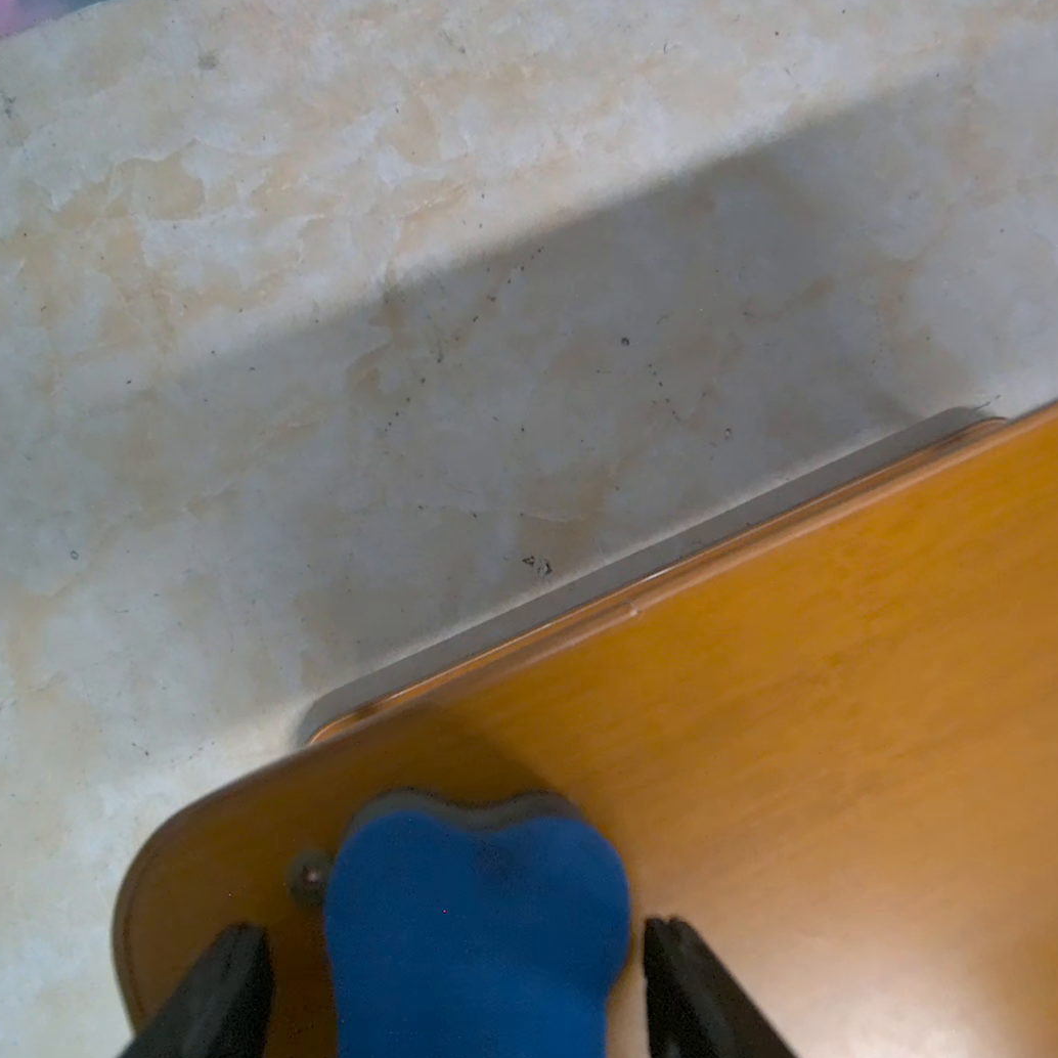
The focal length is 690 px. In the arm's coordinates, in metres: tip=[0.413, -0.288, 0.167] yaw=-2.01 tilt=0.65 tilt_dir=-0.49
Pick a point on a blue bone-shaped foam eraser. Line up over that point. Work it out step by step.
Blue bone-shaped foam eraser: at (472, 1012)
Going straight down, the gripper lands at: (468, 955)
Error right in the image ≈ 0.000 m
Error up in the image ≈ -0.001 m
Image right, in the arm's axes = (cos(yaw), sin(yaw)) = (cos(-2.01), sin(-2.01)) = (-0.425, -0.905)
Image up, in the arm's axes = (-sin(yaw), cos(yaw)) = (0.905, -0.425)
Move = error right * image right + error up * image up = 0.000 * (-0.425, -0.905) + (-0.001) * (0.905, -0.425) = (-0.001, 0.000) m
Target = tip + move = (0.413, -0.288) + (-0.001, 0.000) = (0.412, -0.288) m
Distance to move = sqrt((-0.001)^2 + 0.000^2) = 0.001 m
Already lined up (within 0.02 m)? 0.001 < 0.02, so yes
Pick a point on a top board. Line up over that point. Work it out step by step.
Top board: at (1007, 694)
Going straight down, the gripper lands at: (468, 955)
Error right in the image ≈ 0.086 m
Error up in the image ≈ 0.033 m
Image right, in the arm's axes = (cos(yaw), sin(yaw)) = (cos(-2.01), sin(-2.01)) = (-0.425, -0.905)
Image up, in the arm's axes = (-sin(yaw), cos(yaw)) = (0.905, -0.425)
Move = error right * image right + error up * image up = 0.086 * (-0.425, -0.905) + 0.033 * (0.905, -0.425) = (-0.007, -0.092) m
Target = tip + move = (0.413, -0.288) + (-0.007, -0.092) = (0.406, -0.380) m
Distance to move = sqrt((-0.007)^2 + (-0.092)^2) = 0.092 m
Already lined up (within 0.02 m)? 0.092 >= 0.02, so no
